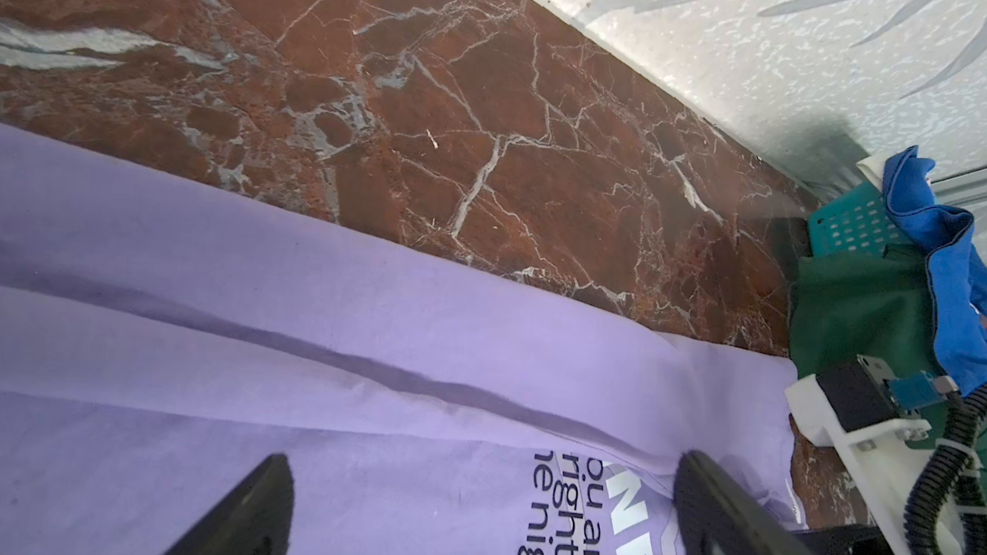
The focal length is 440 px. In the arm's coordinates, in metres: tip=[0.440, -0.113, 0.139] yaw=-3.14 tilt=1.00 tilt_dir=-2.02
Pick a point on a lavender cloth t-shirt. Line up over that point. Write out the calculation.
Lavender cloth t-shirt: pixel (116, 331)
Going straight down, the gripper lands at: (316, 455)
Error right in the picture ≈ -0.079 m
Error up in the picture ≈ 0.042 m
Picture right, in the arm's axes = (cos(yaw), sin(yaw)) = (cos(-3.14), sin(-3.14)) = (-1.000, -0.002)
Picture up, in the arm's axes = (-sin(yaw), cos(yaw)) = (0.002, -1.000)
Move = error right × picture right + error up × picture up = -0.079 × (-1.000, -0.002) + 0.042 × (0.002, -1.000) = (0.079, -0.042) m
Target = tip + move = (0.440, -0.113) + (0.079, -0.042) = (0.519, -0.155) m
Distance to move = √(0.079² + (-0.042)²) = 0.089 m
Lined up before moving (within 0.02 m)? 0.089 ≥ 0.02, so no
